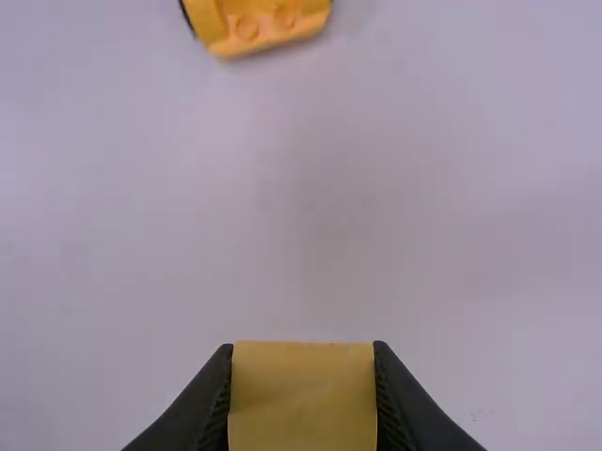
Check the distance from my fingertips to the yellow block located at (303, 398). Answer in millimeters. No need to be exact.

Approximately 17 mm.

